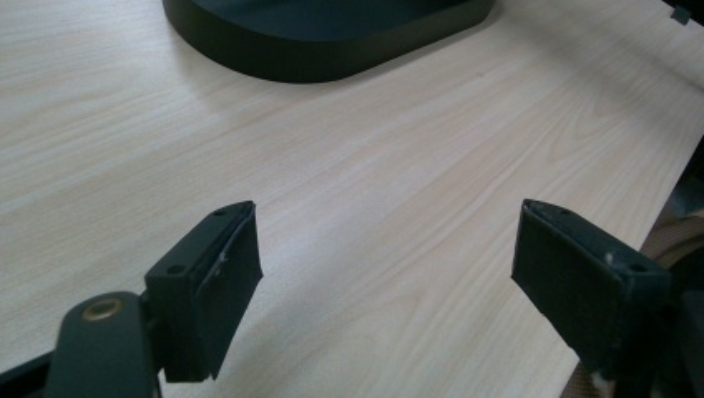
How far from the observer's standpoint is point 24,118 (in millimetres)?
159

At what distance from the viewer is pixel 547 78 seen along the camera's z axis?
28.7 cm

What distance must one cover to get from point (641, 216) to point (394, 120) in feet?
0.556

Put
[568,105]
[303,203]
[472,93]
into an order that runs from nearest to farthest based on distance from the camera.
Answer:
[303,203]
[472,93]
[568,105]

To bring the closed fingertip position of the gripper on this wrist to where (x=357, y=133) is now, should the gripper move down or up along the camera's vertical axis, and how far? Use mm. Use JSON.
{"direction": "up", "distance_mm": 45}

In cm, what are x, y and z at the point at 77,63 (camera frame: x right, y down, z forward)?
(-13.9, -6.9, 18.1)

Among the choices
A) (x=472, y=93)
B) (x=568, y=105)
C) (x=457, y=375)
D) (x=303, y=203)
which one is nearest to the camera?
(x=457, y=375)

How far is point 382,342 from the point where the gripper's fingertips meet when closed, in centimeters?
6.1

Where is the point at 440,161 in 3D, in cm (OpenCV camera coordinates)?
(5.1, -2.2, 20.9)

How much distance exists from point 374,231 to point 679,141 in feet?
0.926

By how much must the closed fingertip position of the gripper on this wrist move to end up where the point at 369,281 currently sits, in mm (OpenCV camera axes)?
(-2, 29, 46)

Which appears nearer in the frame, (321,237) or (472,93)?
(321,237)

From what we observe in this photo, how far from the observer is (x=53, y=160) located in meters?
0.152

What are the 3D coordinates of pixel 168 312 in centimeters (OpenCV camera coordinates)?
(-3.3, 2.0, 6.4)

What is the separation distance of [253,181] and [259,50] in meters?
0.074

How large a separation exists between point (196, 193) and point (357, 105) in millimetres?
106

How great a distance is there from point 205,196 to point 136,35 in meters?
0.113

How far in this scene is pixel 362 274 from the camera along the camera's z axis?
0.160 metres

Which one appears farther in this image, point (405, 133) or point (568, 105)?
point (568, 105)

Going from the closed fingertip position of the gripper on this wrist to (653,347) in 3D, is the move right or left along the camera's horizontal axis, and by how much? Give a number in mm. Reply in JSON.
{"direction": "right", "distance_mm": 46}

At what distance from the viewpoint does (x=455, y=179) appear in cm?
20.4

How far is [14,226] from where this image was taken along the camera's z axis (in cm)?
13.5

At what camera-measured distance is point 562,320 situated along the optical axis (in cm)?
8.3

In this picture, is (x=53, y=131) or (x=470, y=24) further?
(x=470, y=24)

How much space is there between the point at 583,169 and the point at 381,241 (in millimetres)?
160

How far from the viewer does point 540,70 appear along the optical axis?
291 millimetres

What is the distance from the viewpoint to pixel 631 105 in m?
0.300
